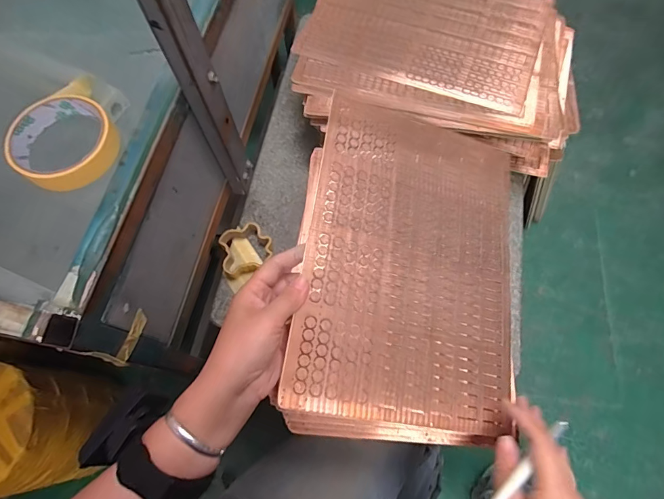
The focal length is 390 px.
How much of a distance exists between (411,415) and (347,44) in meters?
0.499

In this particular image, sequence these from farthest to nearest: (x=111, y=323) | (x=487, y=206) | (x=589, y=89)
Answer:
(x=589, y=89)
(x=487, y=206)
(x=111, y=323)

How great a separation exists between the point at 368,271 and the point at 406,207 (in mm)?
87

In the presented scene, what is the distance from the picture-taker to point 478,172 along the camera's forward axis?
18.49 inches

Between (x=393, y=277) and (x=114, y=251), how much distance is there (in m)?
0.255

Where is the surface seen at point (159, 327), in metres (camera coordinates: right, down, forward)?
(-0.185, 0.083, 0.417)

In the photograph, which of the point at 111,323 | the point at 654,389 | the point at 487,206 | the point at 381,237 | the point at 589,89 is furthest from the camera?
the point at 589,89

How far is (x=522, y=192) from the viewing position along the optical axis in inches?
23.06

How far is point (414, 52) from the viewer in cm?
55.4

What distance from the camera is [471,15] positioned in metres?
0.571

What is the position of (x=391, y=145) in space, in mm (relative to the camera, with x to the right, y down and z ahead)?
(66, -116, 431)

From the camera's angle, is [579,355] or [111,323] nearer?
[111,323]

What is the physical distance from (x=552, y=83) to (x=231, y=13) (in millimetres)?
432

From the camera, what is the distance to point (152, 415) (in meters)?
0.308

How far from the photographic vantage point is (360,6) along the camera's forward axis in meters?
0.588

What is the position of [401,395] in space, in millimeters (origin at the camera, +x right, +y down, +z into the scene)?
(64, 136, 360)

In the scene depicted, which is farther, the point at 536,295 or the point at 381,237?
the point at 536,295

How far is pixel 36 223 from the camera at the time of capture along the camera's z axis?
52.8 cm

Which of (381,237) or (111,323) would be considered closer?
(111,323)

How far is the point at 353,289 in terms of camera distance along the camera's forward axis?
0.373 meters

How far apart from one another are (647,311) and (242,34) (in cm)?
116.1

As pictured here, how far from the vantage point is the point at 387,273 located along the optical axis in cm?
39.0

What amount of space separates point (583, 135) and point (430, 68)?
0.933m
